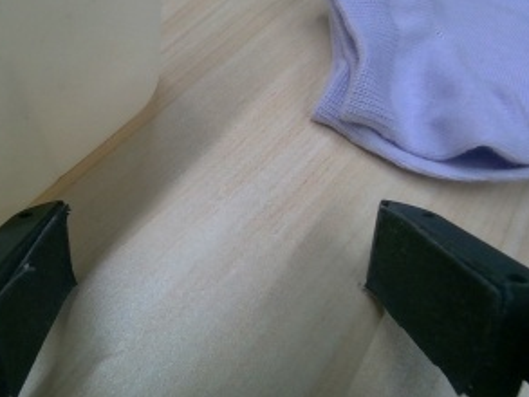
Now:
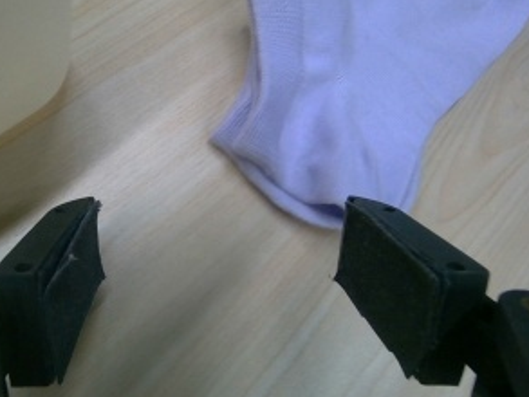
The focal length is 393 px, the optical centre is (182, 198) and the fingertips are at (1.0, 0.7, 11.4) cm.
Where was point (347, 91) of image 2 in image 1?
[451, 42]
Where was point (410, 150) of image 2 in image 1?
out of view
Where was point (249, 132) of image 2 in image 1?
[357, 92]
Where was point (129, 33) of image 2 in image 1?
[208, 41]
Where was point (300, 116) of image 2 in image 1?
[406, 76]
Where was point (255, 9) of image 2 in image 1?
out of view
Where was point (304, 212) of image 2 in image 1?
[440, 169]
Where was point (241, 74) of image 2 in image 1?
[327, 56]
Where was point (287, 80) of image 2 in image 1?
[384, 39]
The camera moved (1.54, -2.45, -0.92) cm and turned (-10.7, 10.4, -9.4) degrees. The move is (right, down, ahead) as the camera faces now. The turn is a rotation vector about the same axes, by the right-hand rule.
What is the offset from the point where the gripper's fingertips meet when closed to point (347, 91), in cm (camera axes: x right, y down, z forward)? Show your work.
In image 1: (451, 42)
Lens distortion: small
With the camera's turn undone = (451, 42) rotated by (10.7, -10.4, 9.4) degrees = (400, 14)
Shift in y = 14 − 91 = -77 px
Pixels from centre = 14 − 198 = -184 px
Depth = (focal length × move down − pixels from centre × move ahead) ÷ shift = (393 × (-2.45) − (-184) × (-0.92)) ÷ (-77) = (-962.85 − 169.28) ÷ (-77) = -1132.13 ÷ (-77) = 14.7 cm
Right of the camera = (x − centre x) × depth ÷ focal length = (347 − 182) × 14.7 ÷ 393 = 6.2 cm
Down from the camera = (y − centre y) × depth ÷ focal length = (91 − 198) × 14.7 ÷ 393 = -4.0 cm
From the fingertips = (right, down, depth) − fingertips = (6.2, -4.0, 14.7) − (1.0, 0.7, 11.4) = (5.2, -4.7, 3.3) cm
Is that point where the fingertips would close? no
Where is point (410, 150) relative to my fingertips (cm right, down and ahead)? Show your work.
In image 1: out of view, so can't triangulate
Estimated depth ≈ 14.9 cm
Right of the camera = (x − centre x) × depth ÷ focal length = (410 − 182) × 14.9 ÷ 393 = 8.6 cm
Down from the camera = (y − centre y) × depth ÷ focal length = (150 − 198) × 14.9 ÷ 393 = -1.8 cm
From the fingertips = (right, down, depth) − fingertips = (8.6, -1.8, 14.9) − (1.0, 0.7, 11.4) = (7.6, -2.5, 3.5) cm
Is that point where the fingertips would close? no
